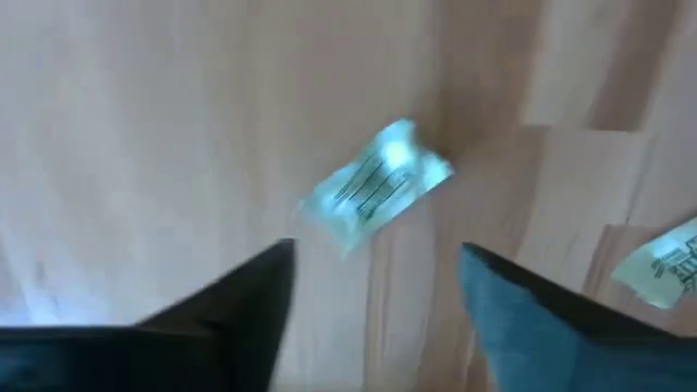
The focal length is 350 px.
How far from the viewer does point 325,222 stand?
167 millimetres

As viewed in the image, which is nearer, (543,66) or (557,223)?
(543,66)

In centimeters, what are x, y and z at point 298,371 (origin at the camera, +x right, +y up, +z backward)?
(-3.1, -10.2, -20.8)

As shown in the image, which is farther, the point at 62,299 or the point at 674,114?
the point at 62,299

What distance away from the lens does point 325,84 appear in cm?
14.3

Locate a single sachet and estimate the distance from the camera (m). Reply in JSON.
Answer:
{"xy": [376, 185], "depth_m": 0.155}

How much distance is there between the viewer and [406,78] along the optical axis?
13.8 cm

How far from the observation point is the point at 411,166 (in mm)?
149

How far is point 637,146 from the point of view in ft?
0.45

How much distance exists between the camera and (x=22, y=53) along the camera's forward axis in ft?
0.50

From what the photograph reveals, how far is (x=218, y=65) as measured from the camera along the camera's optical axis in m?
0.14

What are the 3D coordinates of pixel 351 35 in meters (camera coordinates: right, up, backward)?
(0.000, 0.063, -0.134)

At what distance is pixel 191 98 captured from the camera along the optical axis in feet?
0.50

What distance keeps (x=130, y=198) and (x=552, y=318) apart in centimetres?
18.7

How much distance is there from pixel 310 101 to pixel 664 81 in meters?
0.13

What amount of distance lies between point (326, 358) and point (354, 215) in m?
0.09

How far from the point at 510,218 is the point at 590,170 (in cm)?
3.6

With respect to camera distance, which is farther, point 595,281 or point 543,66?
point 595,281
